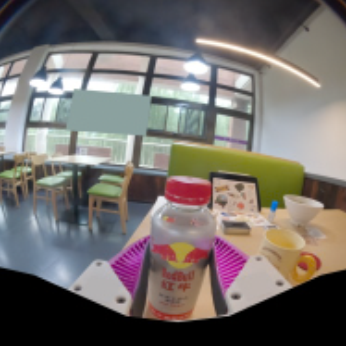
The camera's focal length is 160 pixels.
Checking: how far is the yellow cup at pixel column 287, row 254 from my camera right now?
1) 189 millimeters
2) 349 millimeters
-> 1
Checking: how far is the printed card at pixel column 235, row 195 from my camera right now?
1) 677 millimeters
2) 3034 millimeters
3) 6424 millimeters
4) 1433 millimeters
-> 1
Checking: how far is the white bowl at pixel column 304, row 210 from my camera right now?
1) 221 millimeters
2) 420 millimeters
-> 2
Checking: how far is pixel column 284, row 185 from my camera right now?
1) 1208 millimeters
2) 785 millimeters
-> 1
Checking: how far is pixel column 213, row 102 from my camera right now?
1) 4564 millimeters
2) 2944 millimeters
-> 2
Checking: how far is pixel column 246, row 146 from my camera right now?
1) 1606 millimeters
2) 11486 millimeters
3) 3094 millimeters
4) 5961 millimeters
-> 3
